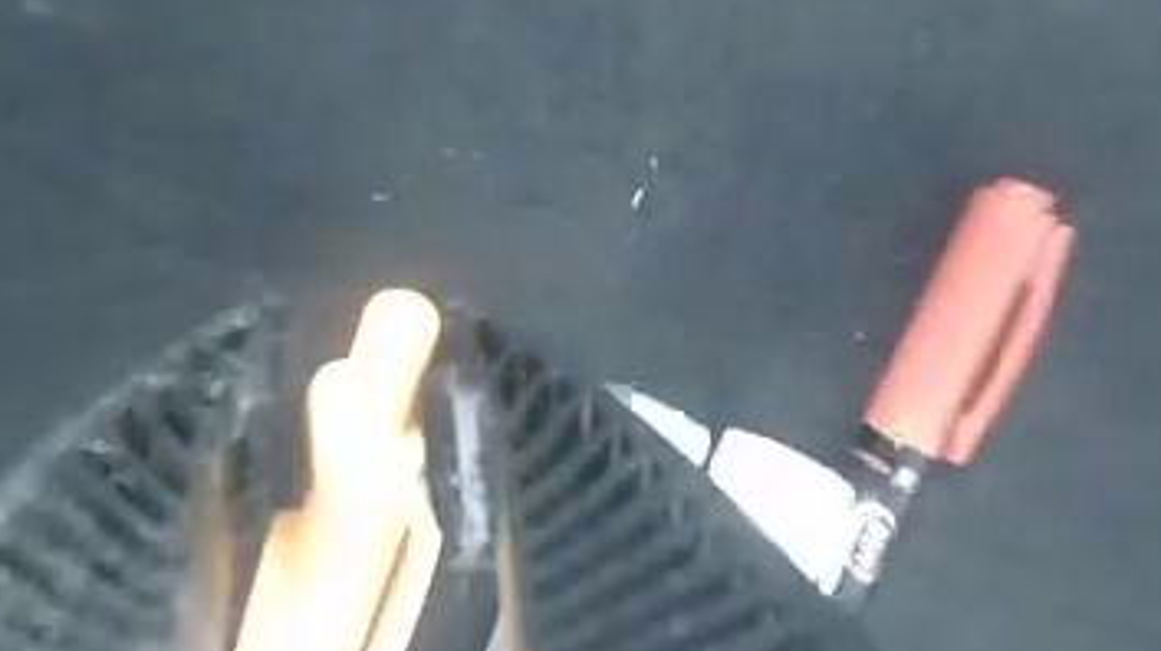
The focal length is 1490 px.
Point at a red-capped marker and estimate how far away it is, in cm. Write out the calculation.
Position in the image: (965, 323)
Edge pixels: (886, 365), (995, 420)
Apparent size = √((995 - 886)² + (420 - 365)²) = 122 px
Physical size ≈ 1.7 cm
Depth = focal length × physical size / apparent size = 1490 × 1.7 / 122 = 20.8 cm
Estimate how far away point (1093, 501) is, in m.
0.230
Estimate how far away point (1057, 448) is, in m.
0.229
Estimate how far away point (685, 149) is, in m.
0.219
